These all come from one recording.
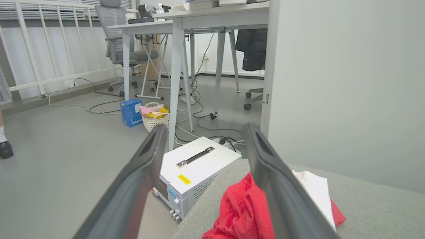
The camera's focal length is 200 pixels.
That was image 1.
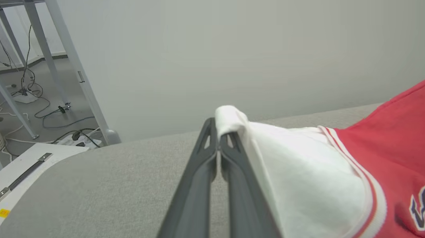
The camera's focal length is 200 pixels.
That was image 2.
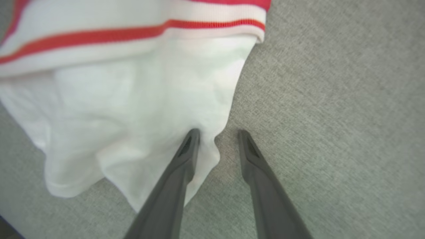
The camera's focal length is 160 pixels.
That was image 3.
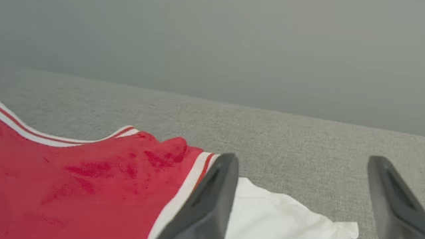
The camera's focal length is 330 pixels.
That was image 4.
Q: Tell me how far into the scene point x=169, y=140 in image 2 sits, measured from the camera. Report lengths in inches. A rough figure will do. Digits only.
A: 16
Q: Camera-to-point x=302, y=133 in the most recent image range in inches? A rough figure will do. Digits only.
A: 12
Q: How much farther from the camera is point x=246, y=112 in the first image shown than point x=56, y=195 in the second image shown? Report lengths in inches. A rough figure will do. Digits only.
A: 57
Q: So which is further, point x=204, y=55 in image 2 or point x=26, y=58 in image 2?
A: point x=26, y=58 in image 2
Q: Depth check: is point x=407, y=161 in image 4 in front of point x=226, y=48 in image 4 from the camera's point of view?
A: Yes
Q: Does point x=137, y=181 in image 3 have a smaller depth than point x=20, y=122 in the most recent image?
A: Yes
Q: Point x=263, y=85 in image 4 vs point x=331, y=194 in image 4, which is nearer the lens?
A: point x=331, y=194 in image 4
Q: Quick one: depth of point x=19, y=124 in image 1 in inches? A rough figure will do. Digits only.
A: 64
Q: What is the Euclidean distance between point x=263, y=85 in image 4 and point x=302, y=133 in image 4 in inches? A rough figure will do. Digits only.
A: 10
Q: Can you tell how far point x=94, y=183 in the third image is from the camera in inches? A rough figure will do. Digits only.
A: 4
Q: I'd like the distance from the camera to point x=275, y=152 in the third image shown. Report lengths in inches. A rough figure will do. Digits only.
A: 4
